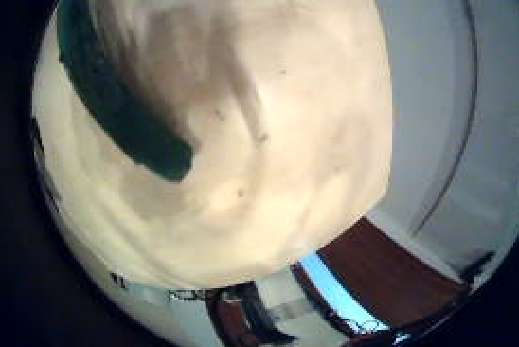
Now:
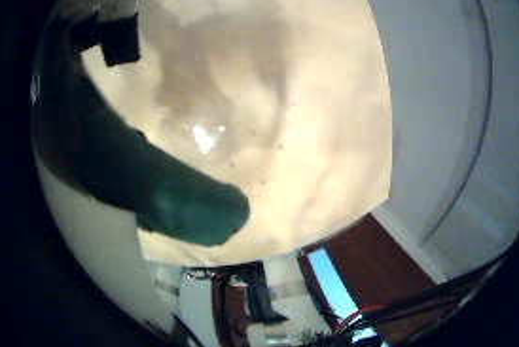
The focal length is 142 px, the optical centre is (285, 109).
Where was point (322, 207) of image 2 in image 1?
[313, 220]
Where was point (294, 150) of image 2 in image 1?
[275, 150]
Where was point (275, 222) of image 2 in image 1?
[255, 245]
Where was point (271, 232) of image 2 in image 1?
[252, 255]
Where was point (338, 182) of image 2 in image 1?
[331, 188]
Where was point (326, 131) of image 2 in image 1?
[318, 121]
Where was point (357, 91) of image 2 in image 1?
[353, 70]
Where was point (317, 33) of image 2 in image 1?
out of view
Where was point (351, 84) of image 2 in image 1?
[346, 60]
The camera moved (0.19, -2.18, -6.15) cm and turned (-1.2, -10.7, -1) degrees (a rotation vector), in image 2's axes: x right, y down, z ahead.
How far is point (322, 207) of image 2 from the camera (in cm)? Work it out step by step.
Same point in image 1: (313, 220)
Lens distortion: too large to triangulate
Estimated depth ~ 23.7 cm
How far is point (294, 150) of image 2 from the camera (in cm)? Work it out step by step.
Same point in image 1: (275, 150)
Lens distortion: small
Without the rotation = (275, 150) rotated by (1.2, 10.7, 1) degrees = (301, 147)
Disparity in x = 301 - 294 = 7 px, too small to triangulate
Estimated depth ~ 19.5 cm
